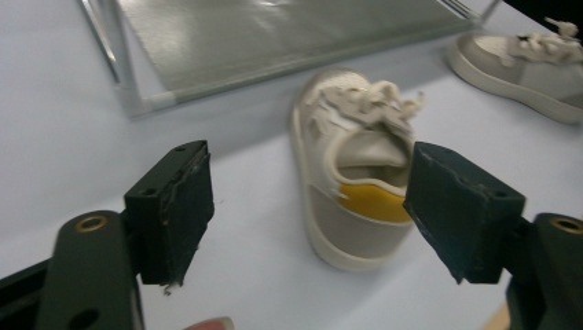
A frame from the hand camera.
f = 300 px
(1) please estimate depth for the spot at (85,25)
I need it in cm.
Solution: Roughly 26.4 centimetres.
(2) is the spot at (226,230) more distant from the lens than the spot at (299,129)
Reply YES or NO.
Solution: NO
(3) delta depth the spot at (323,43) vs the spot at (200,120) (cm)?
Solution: Approximately 8.9 centimetres.
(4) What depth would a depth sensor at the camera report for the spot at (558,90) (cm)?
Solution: Close to 31.5 centimetres.
